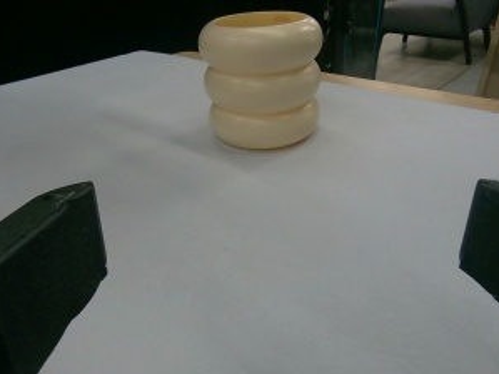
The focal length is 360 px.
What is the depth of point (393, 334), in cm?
16.2
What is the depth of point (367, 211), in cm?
23.9
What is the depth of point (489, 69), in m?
1.31
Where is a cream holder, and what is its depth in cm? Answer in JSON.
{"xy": [257, 45], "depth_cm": 26.6}
